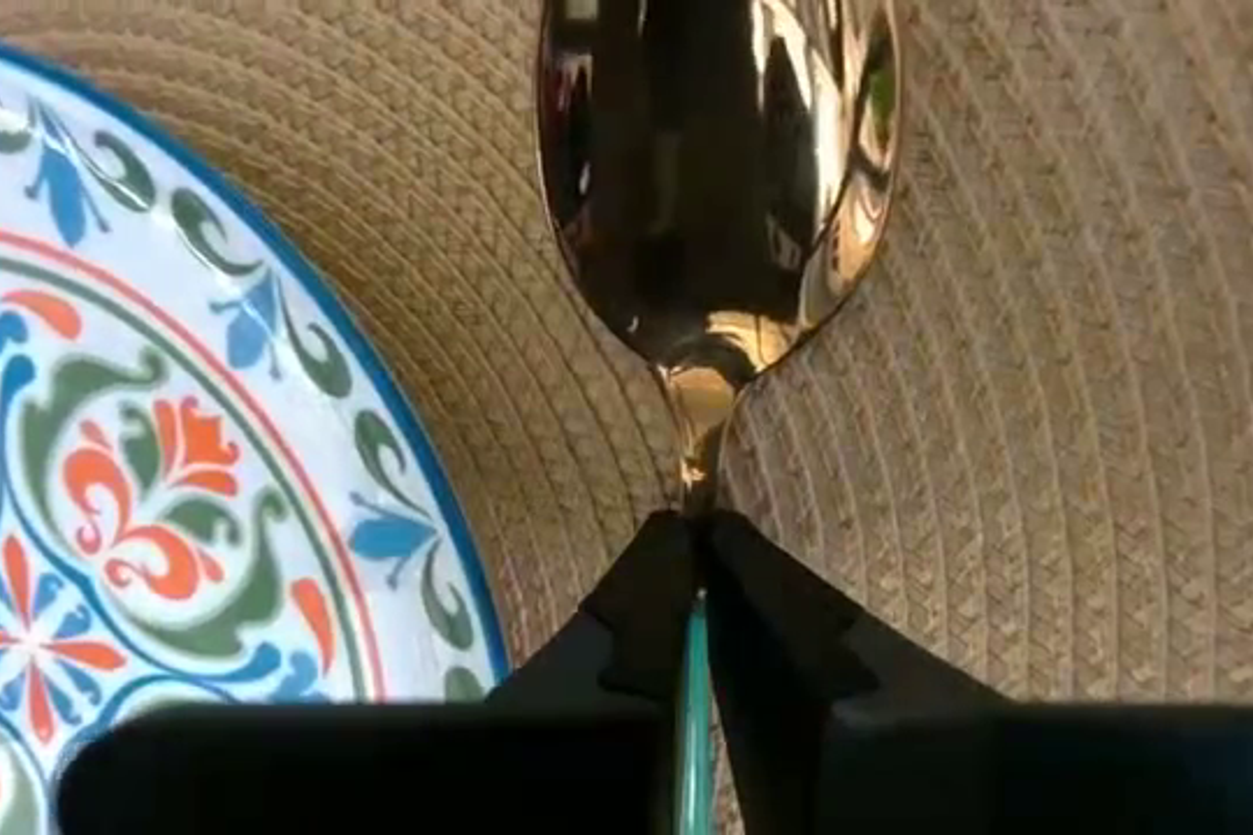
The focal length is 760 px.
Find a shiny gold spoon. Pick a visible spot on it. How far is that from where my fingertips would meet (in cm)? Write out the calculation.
Where the fingertips would meet: at (709, 547), depth ~ 10.9 cm
Shiny gold spoon: at (715, 175), depth ~ 9.1 cm
Forward = object depth - fingertip depth = 9.1 - 10.9 = -1.8 cm
Right of the fingertips ~ -0.1 cm
Down from the fingertips ~ -4.8 cm
Distance = sqrt(forward**2 + right**2 + down**2) = sqrt((-1.8)**2 + (-0.1)**2 + (-4.8)**2) = 5.1 cm
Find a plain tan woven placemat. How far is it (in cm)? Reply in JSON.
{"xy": [1101, 418], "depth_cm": 9.3}
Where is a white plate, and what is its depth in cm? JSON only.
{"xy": [103, 441], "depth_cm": 12.7}
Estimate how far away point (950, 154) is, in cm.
9.0
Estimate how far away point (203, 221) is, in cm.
10.3
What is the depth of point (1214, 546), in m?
0.092
